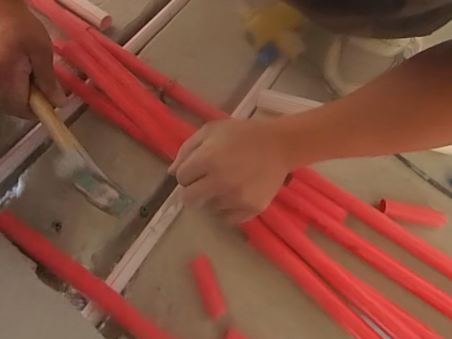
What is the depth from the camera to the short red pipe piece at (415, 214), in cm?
40.4
